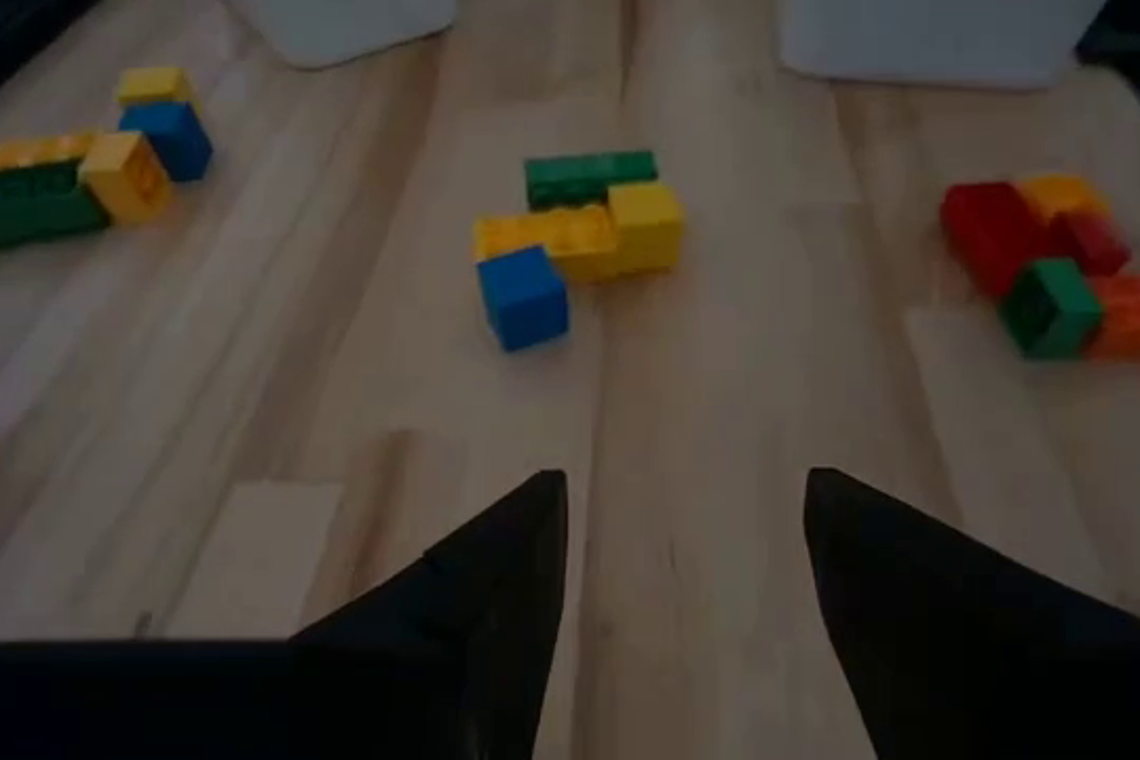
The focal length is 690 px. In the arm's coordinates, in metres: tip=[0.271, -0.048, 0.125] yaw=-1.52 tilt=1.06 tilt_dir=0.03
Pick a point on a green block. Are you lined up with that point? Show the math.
Green block: at (1050, 307)
Going straight down, the gripper lands at: (647, 726)
Gap right in the image ≈ 0.169 m
Gap up in the image ≈ 0.154 m
Image right, in the arm's axes = (cos(yaw), sin(yaw)) = (cos(-1.52), sin(-1.52)) = (0.051, -0.999)
Image up, in the arm's axes = (-sin(yaw), cos(yaw)) = (0.999, 0.051)
Move = gap right × image right + gap up × image up = 0.169 × (0.051, -0.999) + 0.154 × (0.999, 0.051) = (0.162, -0.161) m
Target = tip + move = (0.271, -0.048) + (0.162, -0.161) = (0.433, -0.209) m
Distance to move = √(0.162² + (-0.161)²) = 0.228 m
Lined up (within 0.02 m)? 0.228 ≥ 0.02, so no
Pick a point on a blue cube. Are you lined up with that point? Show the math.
Blue cube: at (524, 292)
Going straight down, the gripper lands at: (647, 726)
Gap right in the image ≈ -0.050 m
Gap up in the image ≈ 0.155 m
Image right, in the arm's axes = (cos(yaw), sin(yaw)) = (cos(-1.52), sin(-1.52)) = (0.051, -0.999)
Image up, in the arm's axes = (-sin(yaw), cos(yaw)) = (0.999, 0.051)
Move = gap right × image right + gap up × image up = -0.050 × (0.051, -0.999) + 0.155 × (0.999, 0.051) = (0.152, 0.058) m
Target = tip + move = (0.271, -0.048) + (0.152, 0.058) = (0.423, 0.010) m
Distance to move = √(0.152² + 0.058²) = 0.163 m
Lined up (within 0.02 m)? 0.163 ≥ 0.02, so no
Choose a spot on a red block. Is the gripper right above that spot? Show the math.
Red block: at (997, 233)
Going straight down, the gripper lands at: (647, 726)
Gap right in the image ≈ 0.165 m
Gap up in the image ≈ 0.205 m
Image right, in the arm's axes = (cos(yaw), sin(yaw)) = (cos(-1.52), sin(-1.52)) = (0.051, -0.999)
Image up, in the arm's axes = (-sin(yaw), cos(yaw)) = (0.999, 0.051)
Move = gap right × image right + gap up × image up = 0.165 × (0.051, -0.999) + 0.205 × (0.999, 0.051) = (0.213, -0.154) m
Target = tip + move = (0.271, -0.048) + (0.213, -0.154) = (0.484, -0.202) m
Distance to move = √(0.213² + (-0.154)²) = 0.263 m
Lined up (within 0.02 m)? 0.263 ≥ 0.02, so no
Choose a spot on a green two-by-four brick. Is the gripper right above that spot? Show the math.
Green two-by-four brick: at (26, 203)
Going straight down, the gripper lands at: (647, 726)
Gap right in the image ≈ -0.293 m
Gap up in the image ≈ 0.217 m
Image right, in the arm's axes = (cos(yaw), sin(yaw)) = (cos(-1.52), sin(-1.52)) = (0.051, -0.999)
Image up, in the arm's axes = (-sin(yaw), cos(yaw)) = (0.999, 0.051)
Move = gap right × image right + gap up × image up = -0.293 × (0.051, -0.999) + 0.217 × (0.999, 0.051) = (0.202, 0.304) m
Target = tip + move = (0.271, -0.048) + (0.202, 0.304) = (0.473, 0.256) m
Distance to move = √(0.202² + 0.304²) = 0.365 m
Lined up (within 0.02 m)? 0.365 ≥ 0.02, so no
